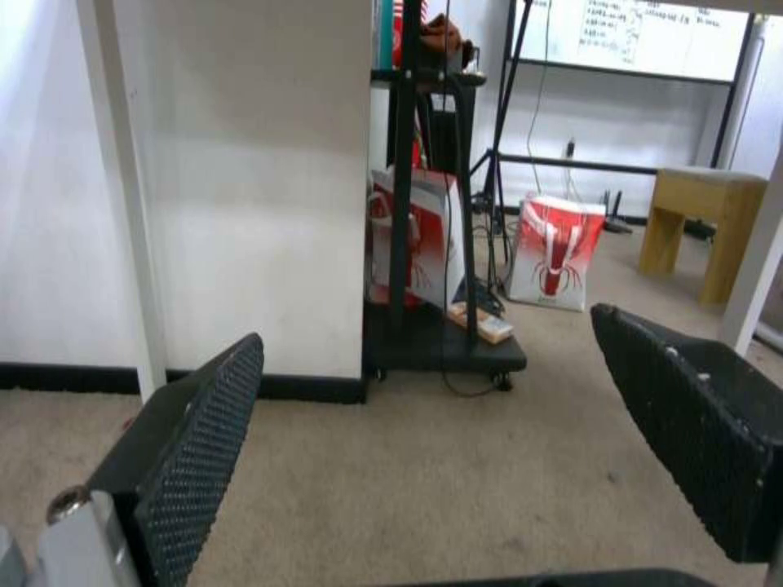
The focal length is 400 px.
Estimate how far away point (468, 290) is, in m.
1.009
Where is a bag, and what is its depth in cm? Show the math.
Pixel: (559, 231)
Edge pixels: (516, 244), (589, 259)
Span in pixels = sqrt((589 - 516)**2 + (259 - 244)**2) = 75 px
True span ~ 25.9 cm
Depth = focal length * true span / span in pixels = 400 * 25.9 / 75 = 138.1 cm
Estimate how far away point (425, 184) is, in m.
1.001
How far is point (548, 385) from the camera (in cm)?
106.5
